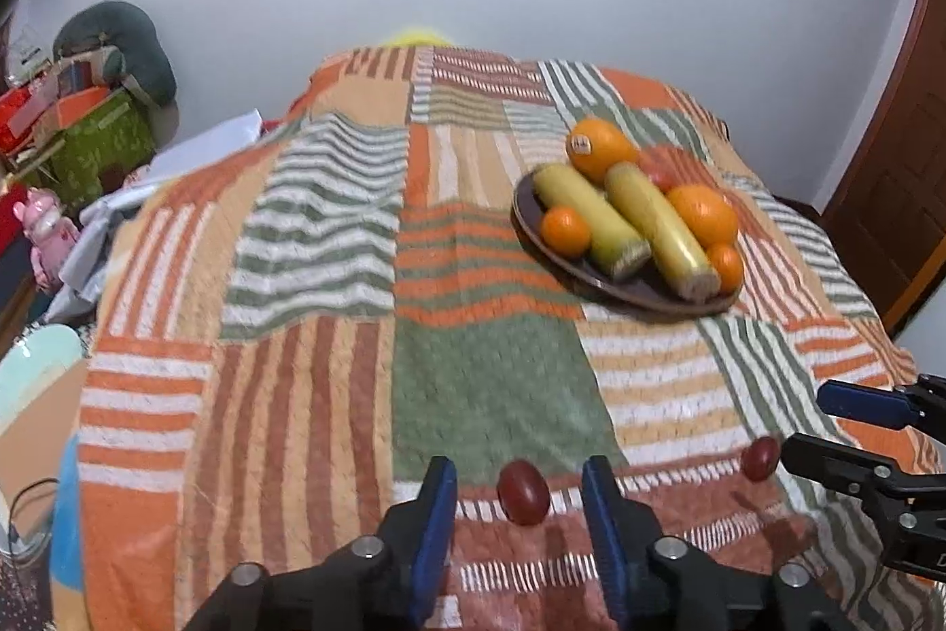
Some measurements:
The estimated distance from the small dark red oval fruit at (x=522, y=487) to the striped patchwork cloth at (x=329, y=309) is fifteen centimetres.
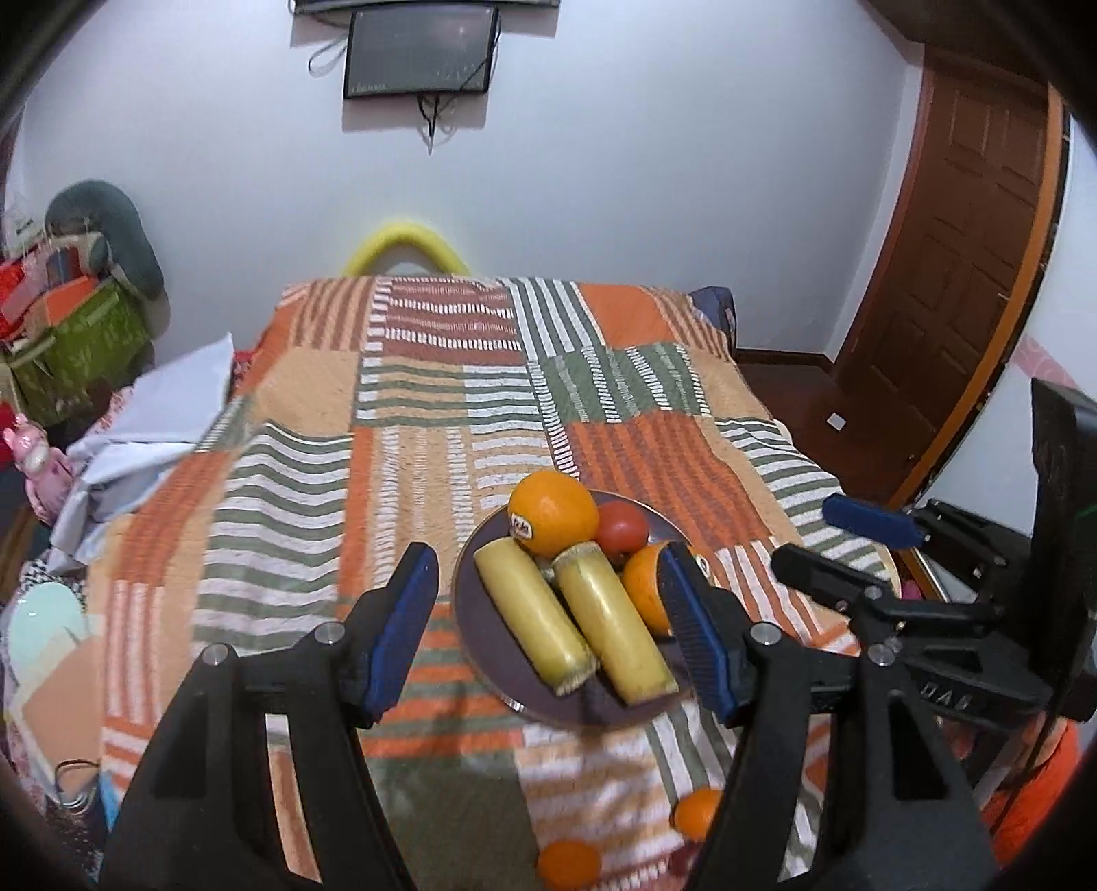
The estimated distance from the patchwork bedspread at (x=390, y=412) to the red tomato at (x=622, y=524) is twenty-six centimetres.
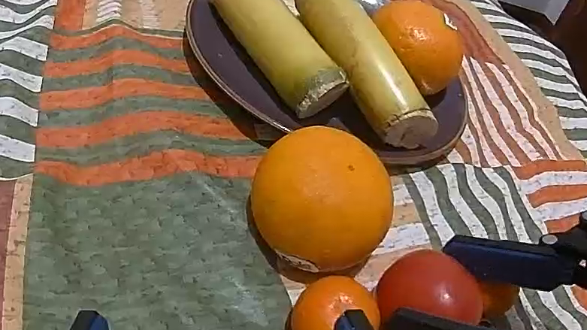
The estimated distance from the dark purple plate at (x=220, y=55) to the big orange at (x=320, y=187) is twelve centimetres.
